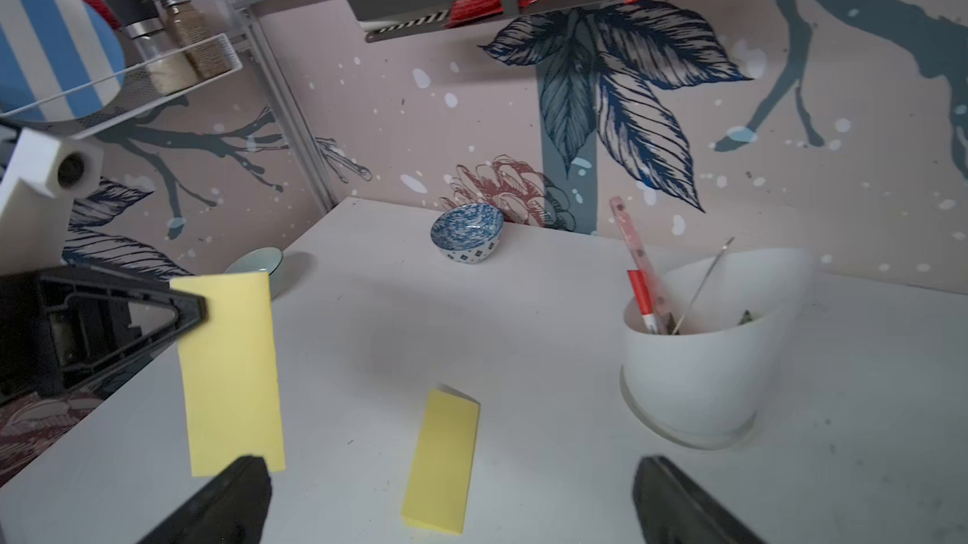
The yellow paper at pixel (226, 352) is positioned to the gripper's left.
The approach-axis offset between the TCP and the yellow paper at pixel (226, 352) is 12.3 centimeters.
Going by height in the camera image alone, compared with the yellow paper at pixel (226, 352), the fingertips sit lower.
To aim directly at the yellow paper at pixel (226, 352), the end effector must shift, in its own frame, down.
